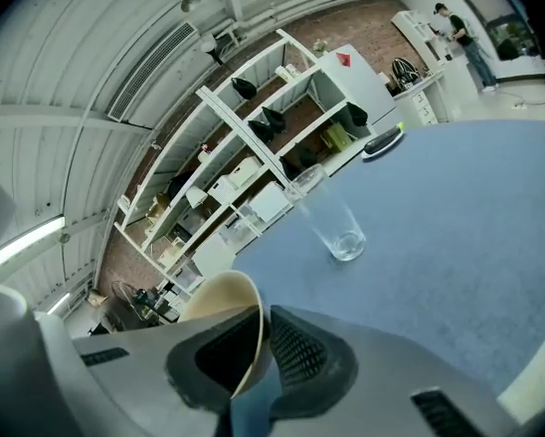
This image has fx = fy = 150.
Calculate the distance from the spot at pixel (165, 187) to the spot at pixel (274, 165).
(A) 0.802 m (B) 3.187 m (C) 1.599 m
(C) 1.599 m
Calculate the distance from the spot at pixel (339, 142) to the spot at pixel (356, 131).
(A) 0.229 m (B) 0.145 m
(A) 0.229 m
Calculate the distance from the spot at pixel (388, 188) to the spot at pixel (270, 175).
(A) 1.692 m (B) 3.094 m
(A) 1.692 m
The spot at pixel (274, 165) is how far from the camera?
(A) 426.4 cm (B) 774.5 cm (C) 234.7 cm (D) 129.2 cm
(D) 129.2 cm
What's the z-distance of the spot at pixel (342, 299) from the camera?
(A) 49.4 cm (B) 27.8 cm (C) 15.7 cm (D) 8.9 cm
(C) 15.7 cm
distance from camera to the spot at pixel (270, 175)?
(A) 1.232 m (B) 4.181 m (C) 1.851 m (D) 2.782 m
(C) 1.851 m
